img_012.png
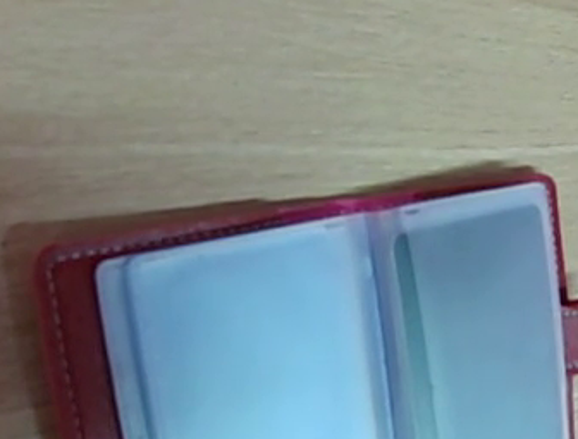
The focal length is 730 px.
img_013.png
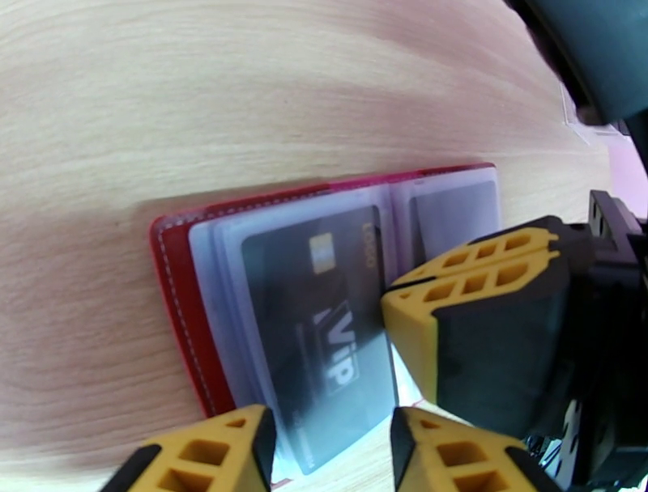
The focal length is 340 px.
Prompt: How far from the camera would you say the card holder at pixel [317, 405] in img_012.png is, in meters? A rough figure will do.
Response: 0.16 m

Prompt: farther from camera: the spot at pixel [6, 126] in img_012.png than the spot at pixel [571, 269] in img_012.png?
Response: no

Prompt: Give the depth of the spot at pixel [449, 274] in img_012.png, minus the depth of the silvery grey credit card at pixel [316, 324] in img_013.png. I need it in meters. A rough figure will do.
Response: 0.08 m

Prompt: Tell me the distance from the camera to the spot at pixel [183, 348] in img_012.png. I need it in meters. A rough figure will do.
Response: 0.14 m

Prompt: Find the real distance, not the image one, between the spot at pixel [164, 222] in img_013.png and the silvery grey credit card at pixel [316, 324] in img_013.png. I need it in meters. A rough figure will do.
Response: 0.05 m

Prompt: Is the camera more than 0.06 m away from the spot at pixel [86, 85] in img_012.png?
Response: yes

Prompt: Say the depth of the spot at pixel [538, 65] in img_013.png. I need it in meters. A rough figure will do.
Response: 0.20 m

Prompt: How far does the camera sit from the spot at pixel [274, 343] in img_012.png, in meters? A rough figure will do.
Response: 0.15 m

